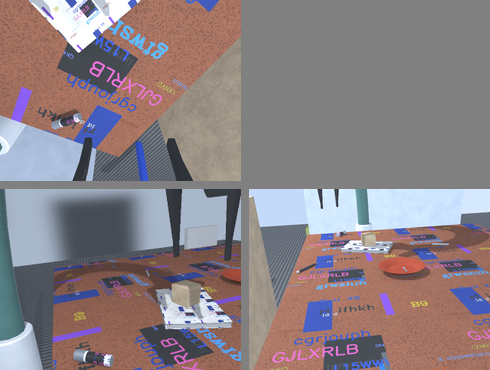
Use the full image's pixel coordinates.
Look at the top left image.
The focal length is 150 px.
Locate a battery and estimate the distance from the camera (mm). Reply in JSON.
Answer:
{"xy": [66, 121], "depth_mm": 318}

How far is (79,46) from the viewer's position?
0.237m

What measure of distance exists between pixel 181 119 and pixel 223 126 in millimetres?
166

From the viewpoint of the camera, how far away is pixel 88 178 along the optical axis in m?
0.527

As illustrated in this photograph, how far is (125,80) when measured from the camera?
0.287 metres

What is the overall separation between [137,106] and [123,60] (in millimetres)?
108

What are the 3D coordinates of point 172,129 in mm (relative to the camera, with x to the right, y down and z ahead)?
(210, 160, 615)

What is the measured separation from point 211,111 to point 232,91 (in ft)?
0.282

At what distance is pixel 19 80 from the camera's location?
11.10 inches

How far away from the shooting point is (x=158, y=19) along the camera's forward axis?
0.231m

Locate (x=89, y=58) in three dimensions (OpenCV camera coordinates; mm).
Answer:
(-54, -55, 263)

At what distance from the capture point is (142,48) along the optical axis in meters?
0.255

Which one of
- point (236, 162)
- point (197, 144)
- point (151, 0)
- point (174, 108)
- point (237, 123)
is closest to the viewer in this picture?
point (151, 0)

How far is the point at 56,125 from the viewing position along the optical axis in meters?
0.323

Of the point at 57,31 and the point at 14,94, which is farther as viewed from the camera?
the point at 14,94

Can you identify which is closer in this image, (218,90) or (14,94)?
(14,94)

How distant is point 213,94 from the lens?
520 millimetres

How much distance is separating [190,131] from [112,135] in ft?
1.036
